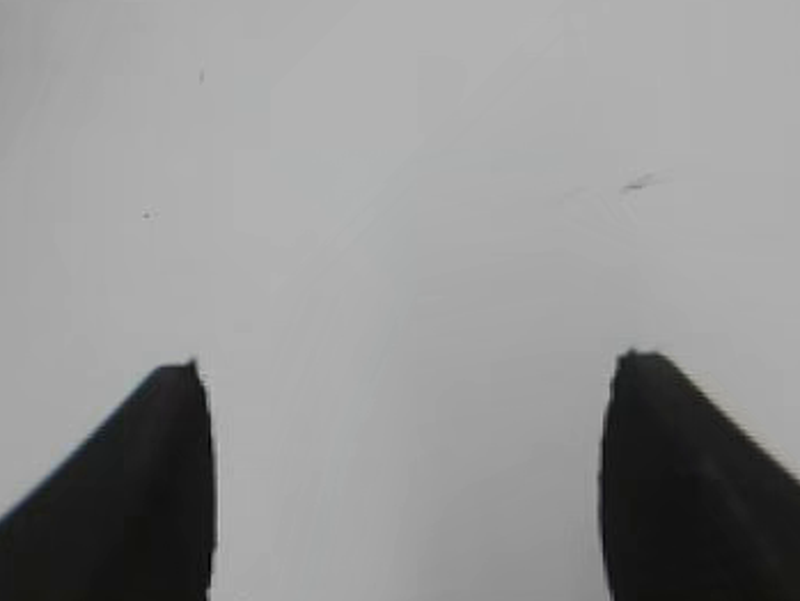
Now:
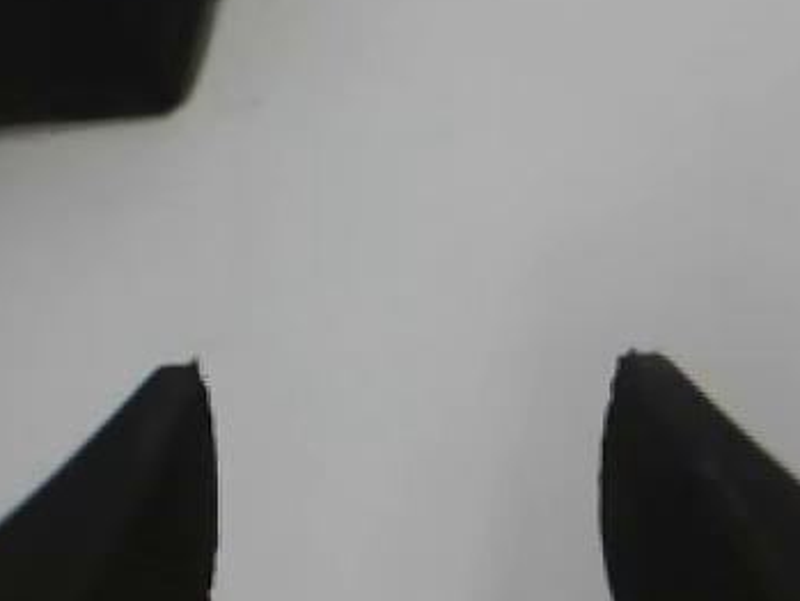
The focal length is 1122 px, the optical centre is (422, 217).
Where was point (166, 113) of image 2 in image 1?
out of view
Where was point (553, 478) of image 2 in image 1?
[300, 479]
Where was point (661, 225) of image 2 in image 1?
[386, 221]
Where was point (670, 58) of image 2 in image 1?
[381, 63]
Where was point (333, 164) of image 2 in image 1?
[54, 200]
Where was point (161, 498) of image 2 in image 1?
on the gripper
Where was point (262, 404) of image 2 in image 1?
out of view
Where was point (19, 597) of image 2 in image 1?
on the gripper
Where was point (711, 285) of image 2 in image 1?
[437, 272]
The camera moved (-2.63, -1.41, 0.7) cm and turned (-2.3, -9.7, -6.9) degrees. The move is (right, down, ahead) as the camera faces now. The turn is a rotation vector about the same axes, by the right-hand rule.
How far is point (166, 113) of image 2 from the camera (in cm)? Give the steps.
Same point in image 1: out of view, so can't triangulate
Depth: about 42.6 cm
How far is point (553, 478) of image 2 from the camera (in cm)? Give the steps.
Same point in image 1: (300, 479)
Lens distortion: small
Corrected for the turn = (300, 479) rotated by (2.3, 9.7, 6.9) degrees = (463, 426)
Shift in x = 463 - 553 = -90 px
Pixels from centre = 463 - 422 = 41 px
Depth = (focal length * move right - pixels from centre * move ahead) / shift = (1122 * (-2.63) - 41 * 0.7) / (-90) = (-2950.86 - 28.7) / (-90) = -2979.56 / (-90) = 33.1 cm
